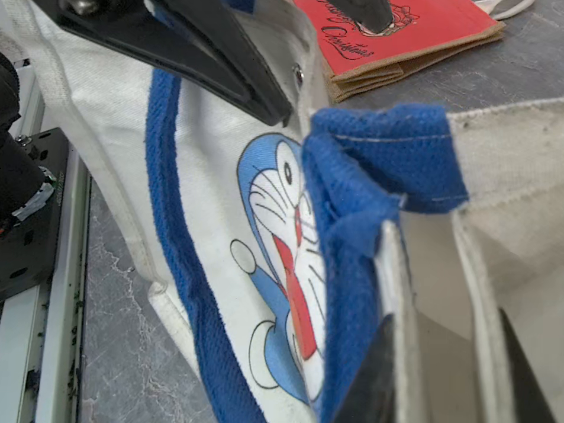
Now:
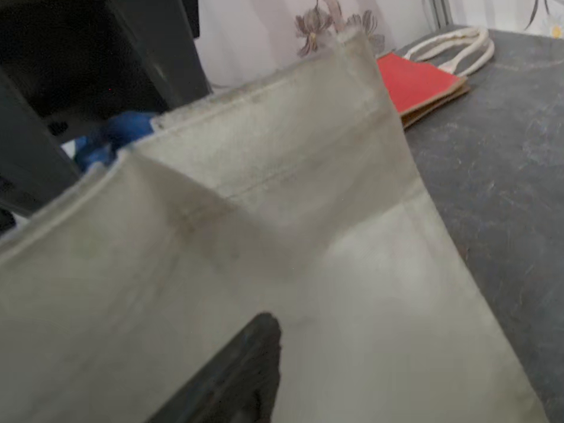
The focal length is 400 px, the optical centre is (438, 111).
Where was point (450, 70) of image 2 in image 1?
[486, 9]
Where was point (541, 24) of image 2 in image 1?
out of view
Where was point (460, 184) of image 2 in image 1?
hidden
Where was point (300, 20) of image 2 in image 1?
out of view
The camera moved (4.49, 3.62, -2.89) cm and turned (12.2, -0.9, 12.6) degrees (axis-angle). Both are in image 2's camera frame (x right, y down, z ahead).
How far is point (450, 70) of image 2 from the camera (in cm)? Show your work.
Same point in image 1: (486, 9)
Lens distortion: small, but non-square pixels can throw off triangulation
Depth by eye ≈ 65.6 cm
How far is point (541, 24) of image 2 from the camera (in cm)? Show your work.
Same point in image 1: out of view, so can't triangulate
Depth by eye ≈ 75.4 cm
